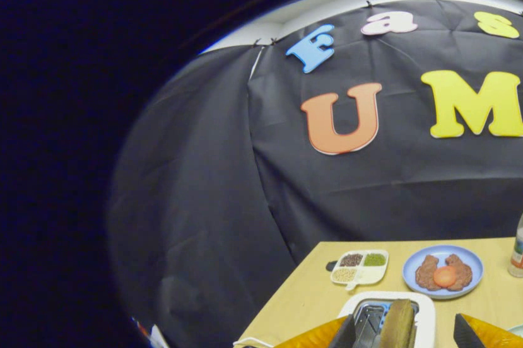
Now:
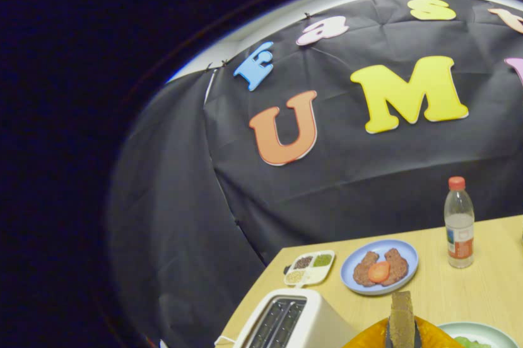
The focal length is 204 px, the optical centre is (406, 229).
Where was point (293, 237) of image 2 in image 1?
[330, 232]
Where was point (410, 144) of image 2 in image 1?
[470, 153]
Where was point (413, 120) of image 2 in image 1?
[478, 131]
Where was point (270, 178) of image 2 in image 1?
[318, 167]
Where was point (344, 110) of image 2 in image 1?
[408, 108]
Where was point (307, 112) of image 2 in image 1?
[370, 104]
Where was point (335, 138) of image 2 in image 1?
[396, 136]
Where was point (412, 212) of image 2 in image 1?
[463, 220]
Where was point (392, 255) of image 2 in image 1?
[453, 260]
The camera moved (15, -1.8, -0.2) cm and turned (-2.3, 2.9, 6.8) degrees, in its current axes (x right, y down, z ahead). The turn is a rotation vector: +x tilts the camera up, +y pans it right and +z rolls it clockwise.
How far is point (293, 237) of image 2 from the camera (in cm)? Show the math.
In image 1: (330, 232)
Lens distortion: too large to triangulate
Depth ≈ 80.5 cm
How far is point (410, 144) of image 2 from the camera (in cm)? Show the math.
In image 1: (470, 153)
Lens distortion: too large to triangulate
Depth ≈ 64.4 cm
